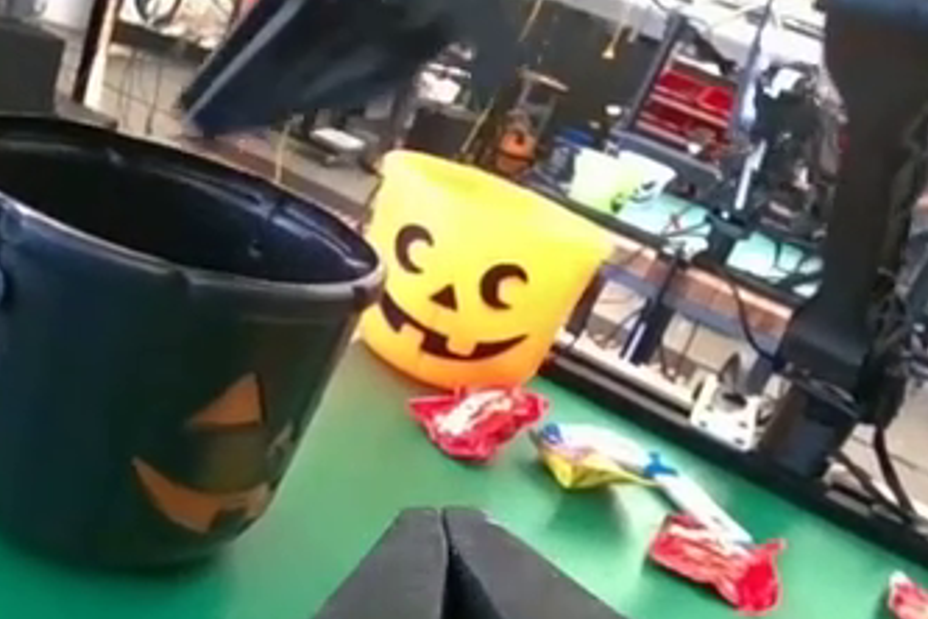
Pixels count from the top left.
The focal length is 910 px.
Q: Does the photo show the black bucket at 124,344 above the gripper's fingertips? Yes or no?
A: yes
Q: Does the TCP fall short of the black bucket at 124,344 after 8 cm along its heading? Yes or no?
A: yes
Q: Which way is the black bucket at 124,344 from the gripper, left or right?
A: left
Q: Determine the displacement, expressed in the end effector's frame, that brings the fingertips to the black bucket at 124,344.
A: 8.5 cm left, 2.4 cm down, 16.9 cm forward
